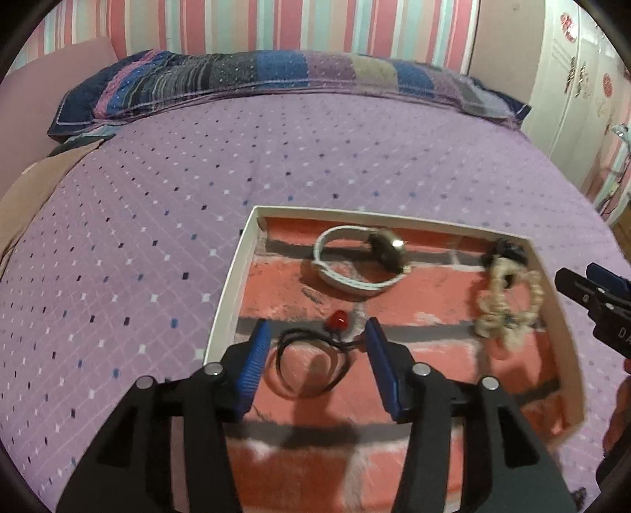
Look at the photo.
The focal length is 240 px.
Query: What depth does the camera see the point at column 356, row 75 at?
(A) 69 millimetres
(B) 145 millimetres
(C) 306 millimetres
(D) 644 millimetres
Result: D
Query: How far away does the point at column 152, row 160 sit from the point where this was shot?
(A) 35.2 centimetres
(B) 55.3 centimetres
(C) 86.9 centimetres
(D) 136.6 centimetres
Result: A
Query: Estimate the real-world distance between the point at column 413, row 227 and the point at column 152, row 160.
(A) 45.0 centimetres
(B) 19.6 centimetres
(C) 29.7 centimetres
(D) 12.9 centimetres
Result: A
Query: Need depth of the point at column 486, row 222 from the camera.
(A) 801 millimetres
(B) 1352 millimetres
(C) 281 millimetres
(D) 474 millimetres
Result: C
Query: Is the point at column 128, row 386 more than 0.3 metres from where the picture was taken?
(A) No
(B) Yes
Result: A
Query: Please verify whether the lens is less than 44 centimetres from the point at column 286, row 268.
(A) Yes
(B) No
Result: A
